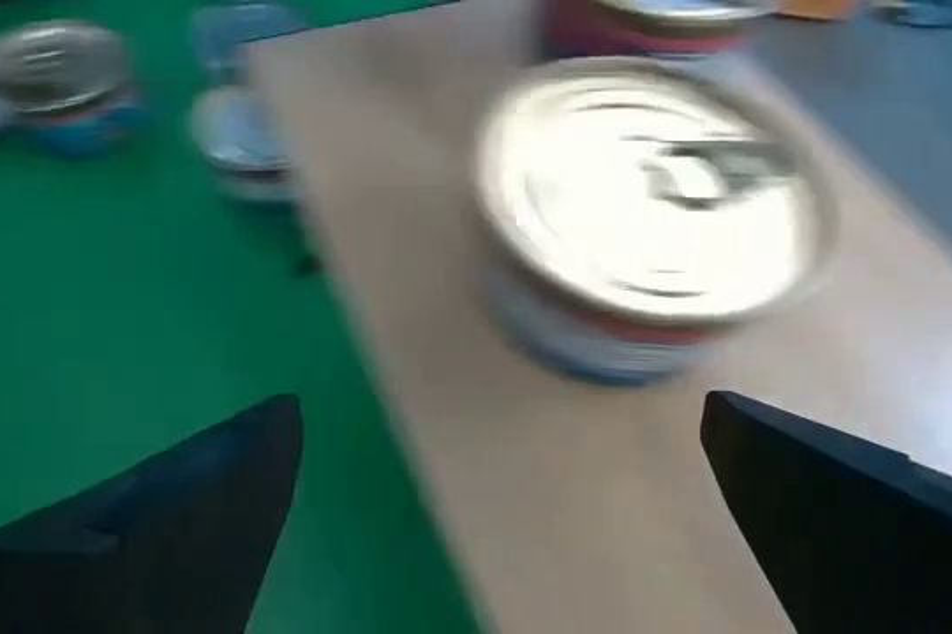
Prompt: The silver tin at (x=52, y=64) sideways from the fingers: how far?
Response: Left by 10.4 inches

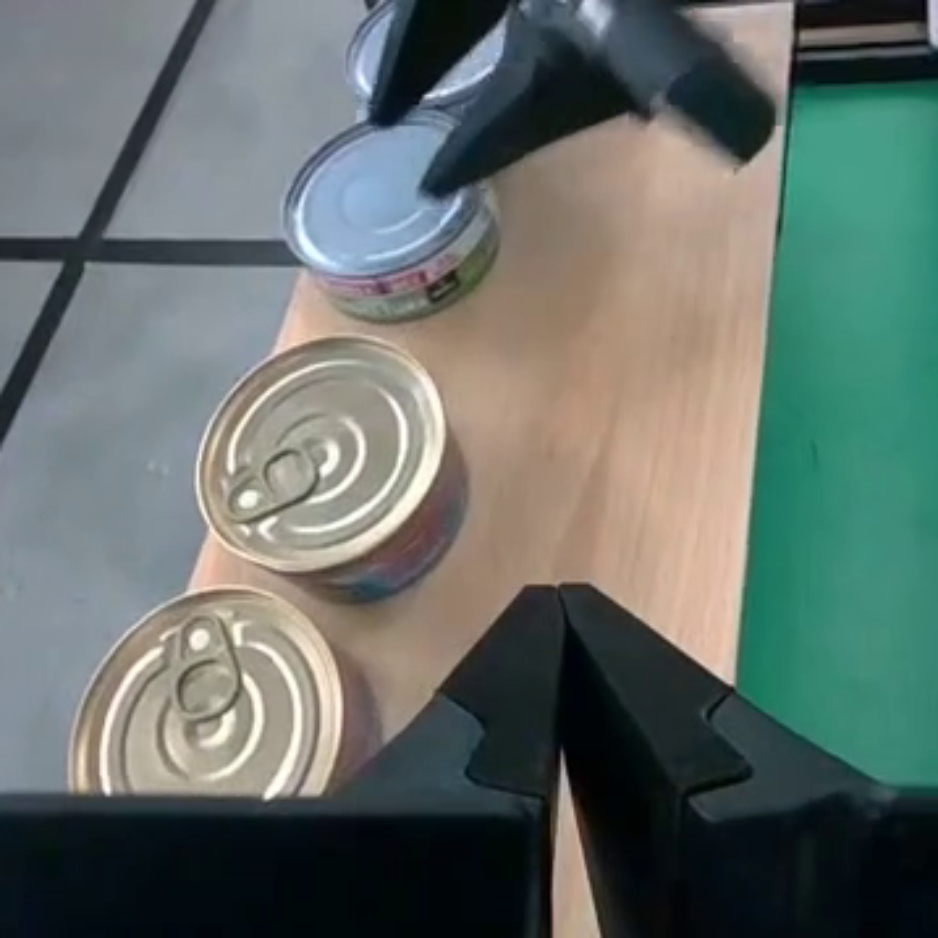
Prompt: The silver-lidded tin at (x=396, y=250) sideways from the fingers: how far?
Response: Left by 1.7 inches

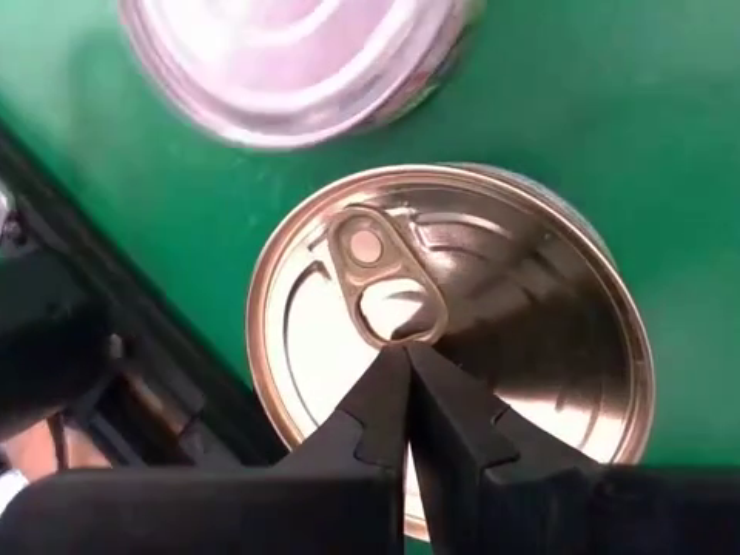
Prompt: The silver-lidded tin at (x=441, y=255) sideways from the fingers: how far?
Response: Right by 0.2 inches

